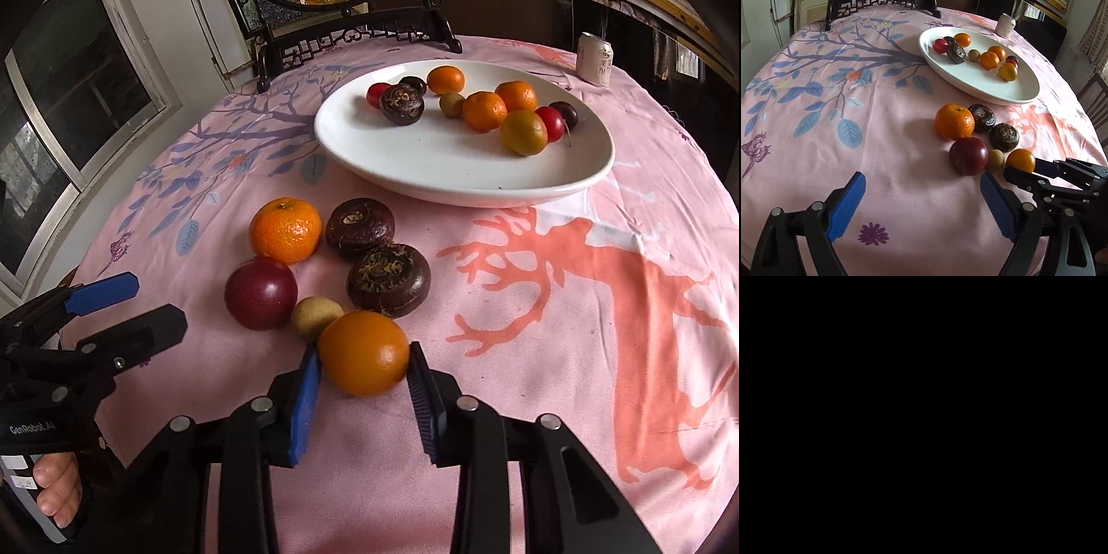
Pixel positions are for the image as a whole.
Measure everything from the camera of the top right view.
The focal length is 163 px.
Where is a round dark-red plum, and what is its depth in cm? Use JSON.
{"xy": [968, 155], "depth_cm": 14.4}
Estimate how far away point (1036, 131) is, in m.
0.22
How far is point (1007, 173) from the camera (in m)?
0.15
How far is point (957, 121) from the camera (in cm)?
16.6
